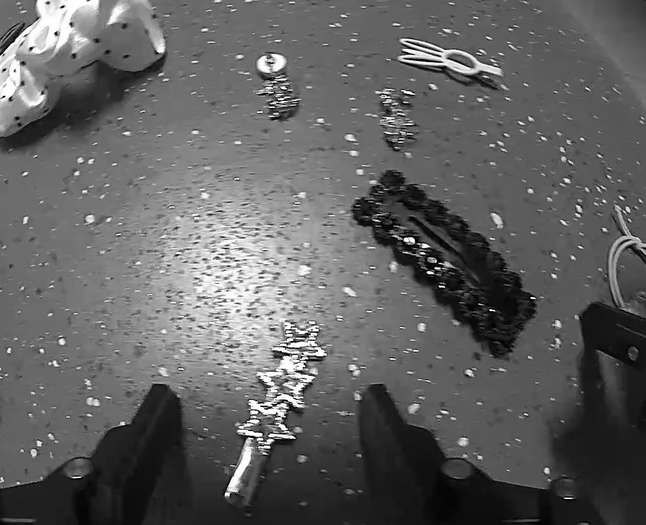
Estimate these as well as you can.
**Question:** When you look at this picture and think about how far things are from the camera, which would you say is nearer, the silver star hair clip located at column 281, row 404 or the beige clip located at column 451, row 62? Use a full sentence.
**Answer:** In the depth comparison of the silver star hair clip located at column 281, row 404 and the beige clip located at column 451, row 62, the closer one is the silver star hair clip.

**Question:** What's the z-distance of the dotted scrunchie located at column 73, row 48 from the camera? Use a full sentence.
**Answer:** The picture puts the dotted scrunchie located at column 73, row 48 at a depth of 115mm.

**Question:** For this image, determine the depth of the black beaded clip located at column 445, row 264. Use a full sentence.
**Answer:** Looking through the camera, the black beaded clip located at column 445, row 264 is about 136mm away.

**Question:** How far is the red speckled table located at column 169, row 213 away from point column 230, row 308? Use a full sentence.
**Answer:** From the red speckled table located at column 169, row 213 to point column 230, row 308 it is 43mm.

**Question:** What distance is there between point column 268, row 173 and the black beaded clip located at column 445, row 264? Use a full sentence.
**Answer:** In the real scene, point column 268, row 173 and the black beaded clip located at column 445, row 264 are separated by 73mm, point to point.

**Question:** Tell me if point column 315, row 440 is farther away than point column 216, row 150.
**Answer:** Nope

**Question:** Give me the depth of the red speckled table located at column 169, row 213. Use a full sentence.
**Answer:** From the lens, the red speckled table located at column 169, row 213 is about 137mm away.

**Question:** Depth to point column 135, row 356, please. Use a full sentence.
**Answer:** The estimated depth of point column 135, row 356 from the camera is 119mm.

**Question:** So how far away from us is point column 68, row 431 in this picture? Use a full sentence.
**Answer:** Relative to the camera, point column 68, row 431 sits at a depth of 106mm.

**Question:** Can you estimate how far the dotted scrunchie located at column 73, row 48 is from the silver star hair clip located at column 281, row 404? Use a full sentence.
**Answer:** The silver star hair clip located at column 281, row 404 and the dotted scrunchie located at column 73, row 48 sit about 155mm from each other.

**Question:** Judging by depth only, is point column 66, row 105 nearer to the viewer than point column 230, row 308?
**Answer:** Nope

